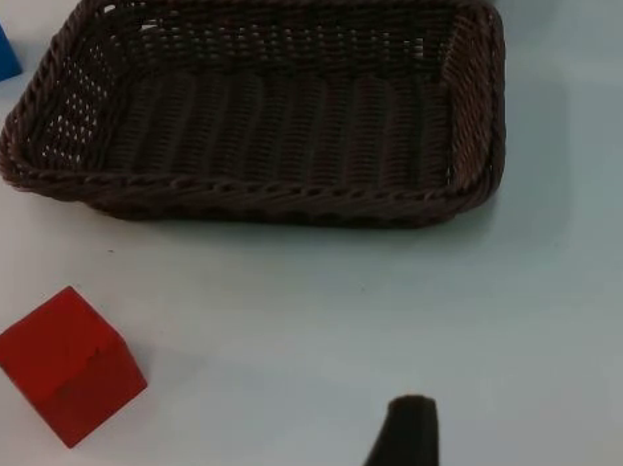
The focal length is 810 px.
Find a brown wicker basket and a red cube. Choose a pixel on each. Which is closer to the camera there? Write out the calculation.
Brown wicker basket: pixel (183, 102), depth ≈ 56.6 cm
Red cube: pixel (72, 366), depth ≈ 39.4 cm
Comparison: 39.4 < 56.6
Answer: red cube
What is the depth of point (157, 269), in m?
0.490
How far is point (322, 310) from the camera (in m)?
0.467
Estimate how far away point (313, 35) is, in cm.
56.7
